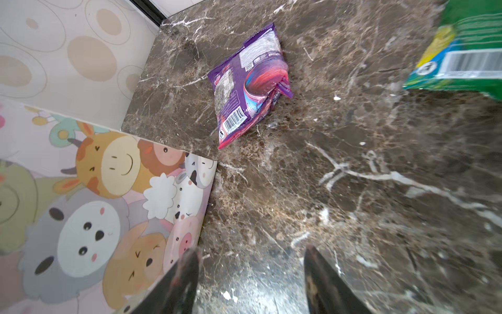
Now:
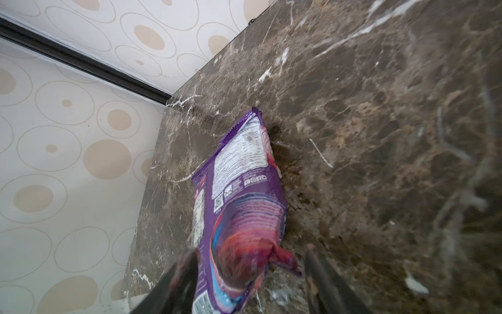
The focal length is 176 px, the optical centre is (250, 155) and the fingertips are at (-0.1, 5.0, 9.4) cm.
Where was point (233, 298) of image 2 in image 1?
[258, 102]
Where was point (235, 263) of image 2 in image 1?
[262, 85]
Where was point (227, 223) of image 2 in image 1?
[256, 73]
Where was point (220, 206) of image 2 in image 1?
[251, 67]
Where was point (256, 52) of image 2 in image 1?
out of view
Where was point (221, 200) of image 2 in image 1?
[251, 65]
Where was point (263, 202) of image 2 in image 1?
[280, 61]
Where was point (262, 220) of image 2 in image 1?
[280, 66]
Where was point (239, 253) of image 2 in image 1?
[265, 80]
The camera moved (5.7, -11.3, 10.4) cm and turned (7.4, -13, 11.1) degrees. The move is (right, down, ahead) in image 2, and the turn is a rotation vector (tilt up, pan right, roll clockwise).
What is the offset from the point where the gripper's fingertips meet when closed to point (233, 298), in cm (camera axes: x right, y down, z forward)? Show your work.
Match in image 1: (258, 102)
Lens distortion: small, but non-square pixels can throw off triangulation
Depth ~ 10.2 cm
Right of the camera ~ -1.0 cm
Down from the camera ~ 7.8 cm
Offset = (right, down, depth) - fingertips = (-1.0, 7.8, 10.2) - (-0.1, 5.0, 9.4) = (-0.9, 2.8, 0.8) cm
Between the fingers? no
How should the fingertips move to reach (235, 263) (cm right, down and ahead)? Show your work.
Match in image 1: (262, 85)
Lens distortion: small, but non-square pixels can throw off triangulation
Depth ~ 10.1 cm
Right of the camera ~ -0.9 cm
Down from the camera ~ 5.8 cm
Offset = (right, down, depth) - fingertips = (-0.9, 5.8, 10.1) - (-0.1, 5.0, 9.4) = (-0.8, 0.8, 0.7) cm
Between the fingers? maybe
